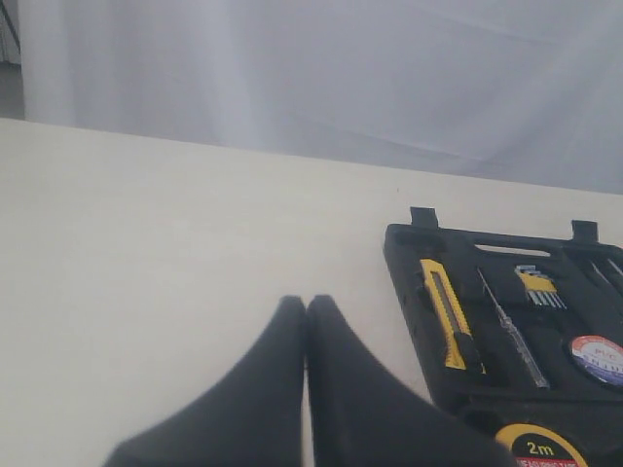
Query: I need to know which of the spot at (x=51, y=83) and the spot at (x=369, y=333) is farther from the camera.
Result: It would be the spot at (x=51, y=83).
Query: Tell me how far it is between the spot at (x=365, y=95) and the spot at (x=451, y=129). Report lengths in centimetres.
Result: Around 22.9 cm, point to point.
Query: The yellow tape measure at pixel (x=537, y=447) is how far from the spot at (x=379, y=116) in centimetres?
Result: About 89.1 cm apart.
